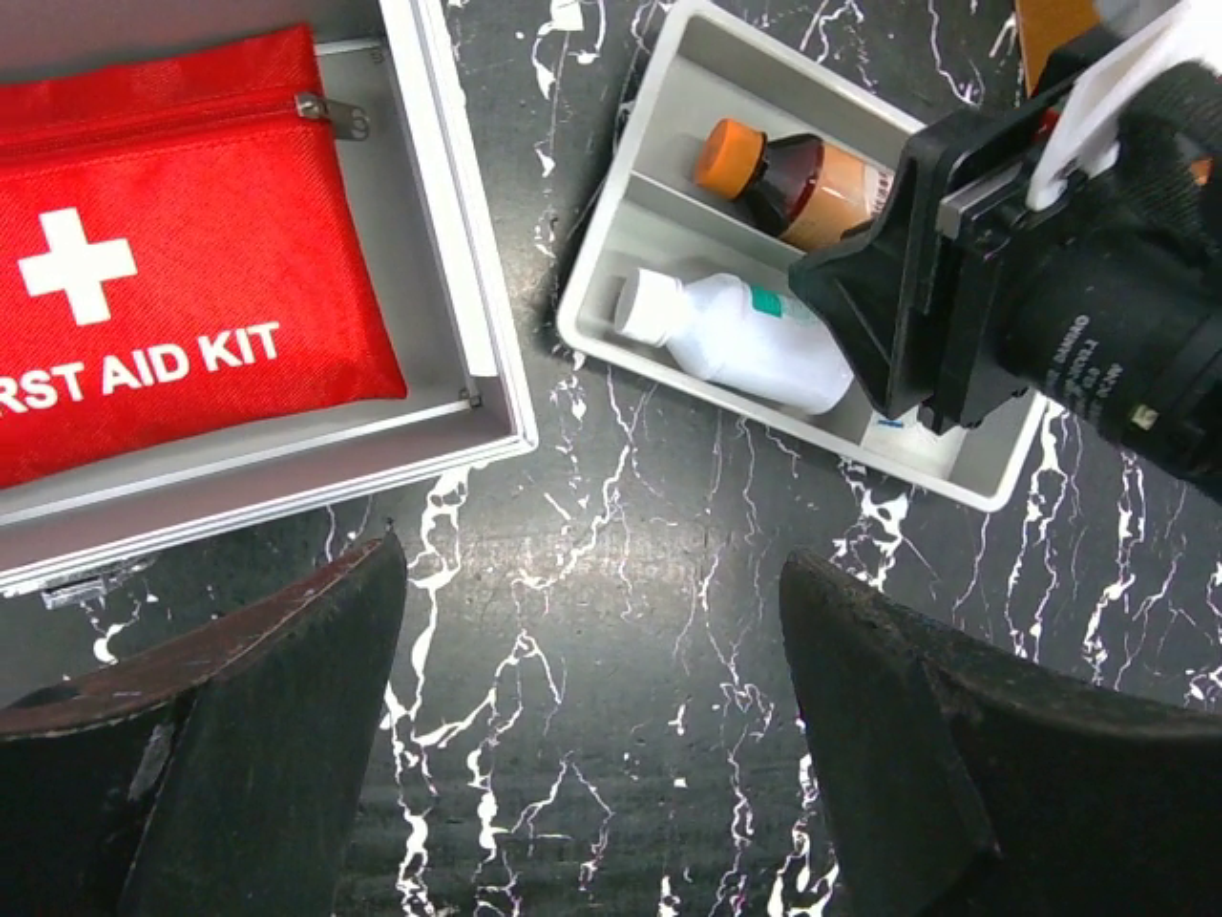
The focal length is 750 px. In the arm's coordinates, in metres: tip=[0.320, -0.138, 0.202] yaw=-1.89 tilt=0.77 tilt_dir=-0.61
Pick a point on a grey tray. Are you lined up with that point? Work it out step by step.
Grey tray: at (715, 67)
Spot straight below the gripper: (482, 450)
Error right in the picture ≈ 0.099 m
Error up in the picture ≈ 0.165 m
Picture right, in the arm's axes = (cos(yaw), sin(yaw)) = (cos(-1.89), sin(-1.89)) = (-0.314, -0.949)
Picture up, in the arm's axes = (-sin(yaw), cos(yaw)) = (0.949, -0.314)
Move = error right * picture right + error up * picture up = 0.099 * (-0.314, -0.949) + 0.165 * (0.949, -0.314) = (0.125, -0.146) m
Goal = tip + move = (0.320, -0.138) + (0.125, -0.146) = (0.445, -0.284) m
Length of the move = sqrt(0.125^2 + (-0.146)^2) = 0.192 m
Lined up (within 0.02 m)? 0.192 >= 0.02, so no
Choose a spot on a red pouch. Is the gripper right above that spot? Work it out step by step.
Red pouch: at (188, 291)
Spot straight below the gripper: (482, 450)
Error right in the picture ≈ -0.104 m
Error up in the picture ≈ 0.063 m
Picture right, in the arm's axes = (cos(yaw), sin(yaw)) = (cos(-1.89), sin(-1.89)) = (-0.314, -0.949)
Picture up, in the arm's axes = (-sin(yaw), cos(yaw)) = (0.949, -0.314)
Move = error right * picture right + error up * picture up = -0.104 * (-0.314, -0.949) + 0.063 * (0.949, -0.314) = (0.092, 0.079) m
Goal = tip + move = (0.320, -0.138) + (0.092, 0.079) = (0.412, -0.059) m
Length of the move = sqrt(0.092^2 + 0.079^2) = 0.121 m
Lined up (within 0.02 m)? 0.121 >= 0.02, so no
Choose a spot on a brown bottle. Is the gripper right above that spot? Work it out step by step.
Brown bottle: at (804, 190)
Spot straight below the gripper: (482, 450)
Error right in the picture ≈ 0.124 m
Error up in the picture ≈ 0.107 m
Picture right, in the arm's axes = (cos(yaw), sin(yaw)) = (cos(-1.89), sin(-1.89)) = (-0.314, -0.949)
Picture up, in the arm's axes = (-sin(yaw), cos(yaw)) = (0.949, -0.314)
Move = error right * picture right + error up * picture up = 0.124 * (-0.314, -0.949) + 0.107 * (0.949, -0.314) = (0.063, -0.151) m
Goal = tip + move = (0.320, -0.138) + (0.063, -0.151) = (0.383, -0.289) m
Length of the move = sqrt(0.063^2 + (-0.151)^2) = 0.164 m
Lined up (within 0.02 m)? 0.164 >= 0.02, so no
